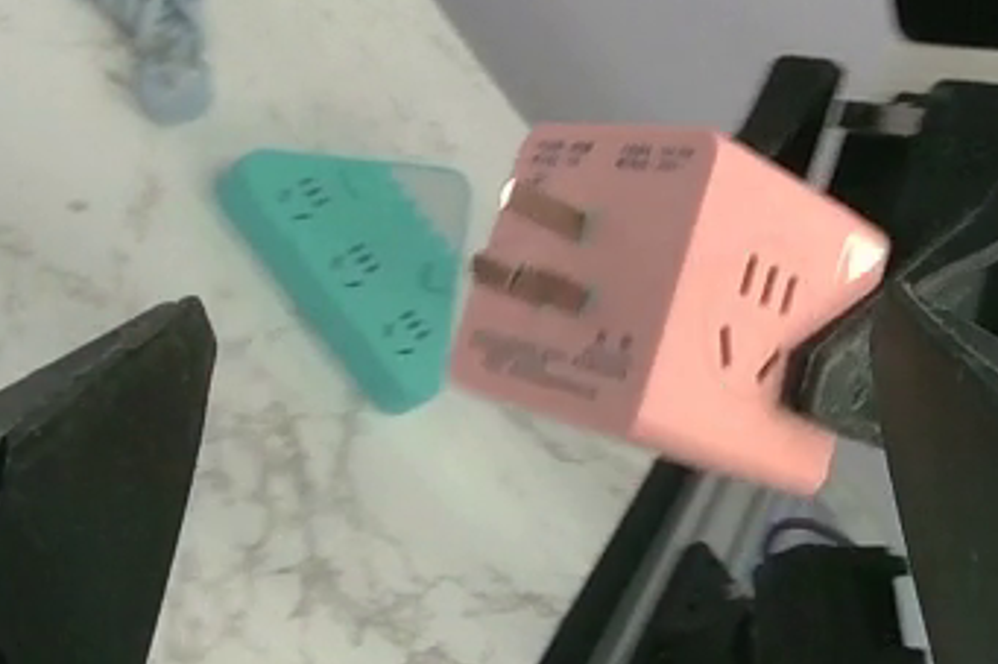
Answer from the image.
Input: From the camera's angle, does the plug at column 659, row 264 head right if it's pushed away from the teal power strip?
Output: yes
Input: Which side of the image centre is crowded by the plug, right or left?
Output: right
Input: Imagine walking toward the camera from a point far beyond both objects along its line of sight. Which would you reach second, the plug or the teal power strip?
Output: the plug
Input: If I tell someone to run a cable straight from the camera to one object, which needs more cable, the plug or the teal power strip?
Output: the teal power strip
